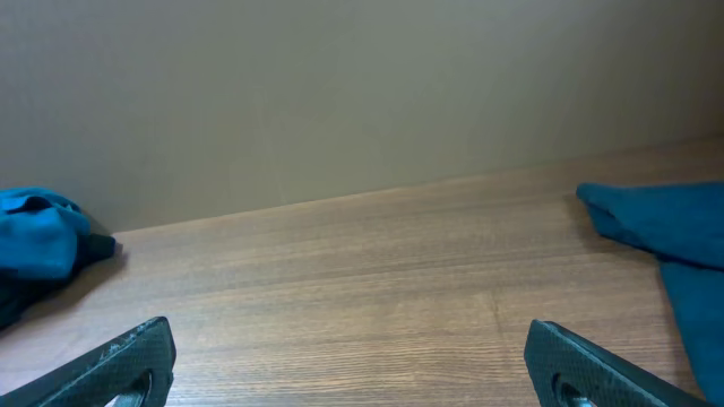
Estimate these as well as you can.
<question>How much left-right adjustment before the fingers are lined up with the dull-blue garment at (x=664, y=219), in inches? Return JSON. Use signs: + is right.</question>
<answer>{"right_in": 11.2}</answer>
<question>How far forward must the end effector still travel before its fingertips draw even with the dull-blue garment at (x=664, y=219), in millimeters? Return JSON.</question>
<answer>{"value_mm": 232}</answer>
